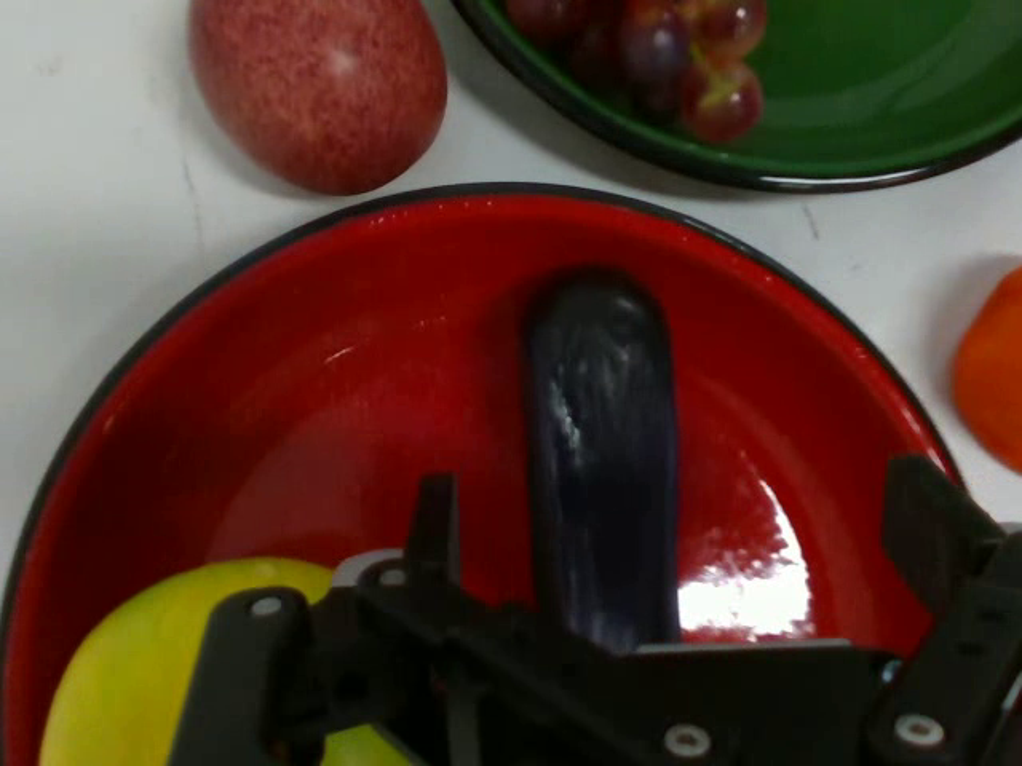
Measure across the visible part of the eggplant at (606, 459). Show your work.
Physical size: about 3.6 cm
Endpoints: (529, 464), (677, 456)
Apparent size = sqrt((677 - 529)^2 + (464 - 456)^2) = 148 px
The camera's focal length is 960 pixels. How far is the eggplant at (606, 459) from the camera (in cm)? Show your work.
Distance from the camera = focal length * physical size / apparent size = 960 * 3.6 / 148 = 23.4 cm
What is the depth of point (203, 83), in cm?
23.2
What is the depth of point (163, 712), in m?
0.181
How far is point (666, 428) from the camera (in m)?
0.233
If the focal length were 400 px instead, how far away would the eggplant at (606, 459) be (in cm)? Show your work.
Distance from the camera = focal length * physical size / apparent size = 400 * 3.6 / 148 = 9.7 cm
